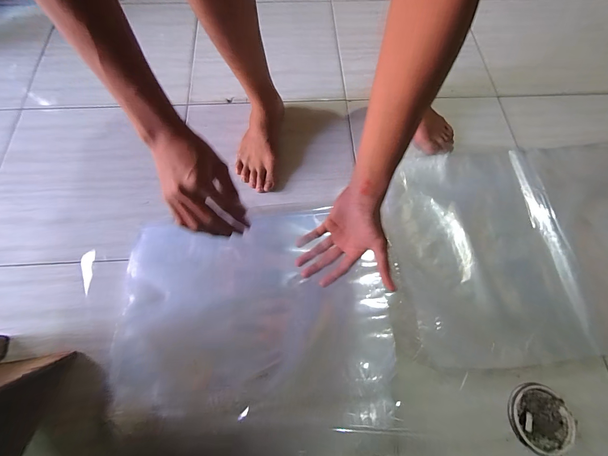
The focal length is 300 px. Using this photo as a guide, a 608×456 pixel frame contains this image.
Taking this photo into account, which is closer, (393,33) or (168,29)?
(393,33)

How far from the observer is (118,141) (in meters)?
0.706

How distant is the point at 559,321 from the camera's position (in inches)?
21.38

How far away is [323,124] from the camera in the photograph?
74.6 centimetres

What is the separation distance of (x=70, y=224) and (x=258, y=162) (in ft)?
1.331

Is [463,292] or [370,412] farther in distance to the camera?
[463,292]

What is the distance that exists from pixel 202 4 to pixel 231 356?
53.1 cm

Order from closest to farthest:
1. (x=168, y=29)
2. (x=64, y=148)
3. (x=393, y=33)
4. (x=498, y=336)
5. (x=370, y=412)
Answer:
(x=393, y=33) → (x=370, y=412) → (x=498, y=336) → (x=64, y=148) → (x=168, y=29)

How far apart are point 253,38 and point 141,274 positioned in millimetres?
453

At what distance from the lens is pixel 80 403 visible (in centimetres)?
51.3

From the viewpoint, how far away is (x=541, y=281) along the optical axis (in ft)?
1.907

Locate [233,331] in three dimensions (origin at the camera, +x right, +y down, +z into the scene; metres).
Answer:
(-0.124, 0.180, 0.521)

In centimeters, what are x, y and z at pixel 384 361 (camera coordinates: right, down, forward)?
(13.3, 22.1, 49.4)

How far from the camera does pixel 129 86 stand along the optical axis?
0.324 meters

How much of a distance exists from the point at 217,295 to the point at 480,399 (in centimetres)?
48.0

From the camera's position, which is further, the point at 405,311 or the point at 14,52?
the point at 14,52

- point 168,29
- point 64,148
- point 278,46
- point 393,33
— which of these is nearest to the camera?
point 393,33

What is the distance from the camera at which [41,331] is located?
52.8cm

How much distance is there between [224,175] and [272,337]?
29.9 centimetres

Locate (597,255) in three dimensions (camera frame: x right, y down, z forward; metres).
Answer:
(0.584, 0.054, 0.594)

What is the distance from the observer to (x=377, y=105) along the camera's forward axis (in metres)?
0.327

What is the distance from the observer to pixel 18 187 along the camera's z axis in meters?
0.647

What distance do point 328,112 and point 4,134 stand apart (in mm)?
764
